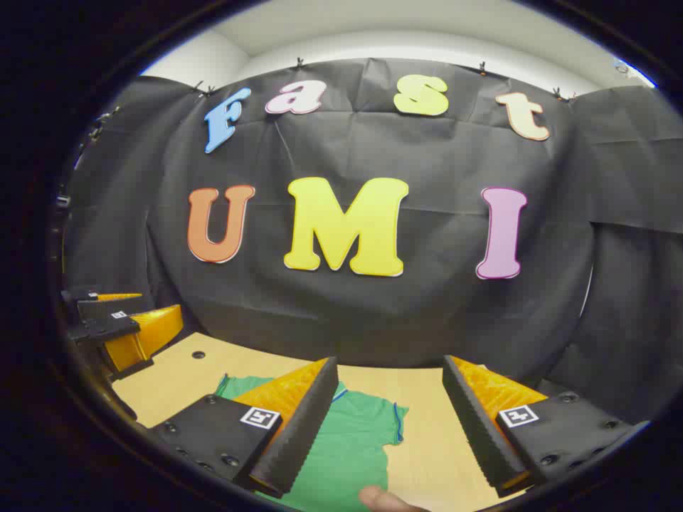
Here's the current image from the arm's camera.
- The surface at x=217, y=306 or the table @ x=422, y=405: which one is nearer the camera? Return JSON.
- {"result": "table @ x=422, y=405"}
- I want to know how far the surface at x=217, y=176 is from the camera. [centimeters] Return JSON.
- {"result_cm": 73.3}
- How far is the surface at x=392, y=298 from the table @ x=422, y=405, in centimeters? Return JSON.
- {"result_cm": 35.7}
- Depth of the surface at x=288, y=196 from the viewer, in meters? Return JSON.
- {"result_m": 0.692}
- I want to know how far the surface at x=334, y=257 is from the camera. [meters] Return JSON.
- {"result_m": 0.654}
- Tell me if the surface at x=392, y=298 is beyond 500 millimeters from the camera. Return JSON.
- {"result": true}
